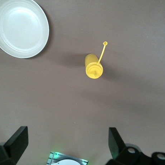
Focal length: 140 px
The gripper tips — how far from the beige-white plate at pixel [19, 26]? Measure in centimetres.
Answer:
44
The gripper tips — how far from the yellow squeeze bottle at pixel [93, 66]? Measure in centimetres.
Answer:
23
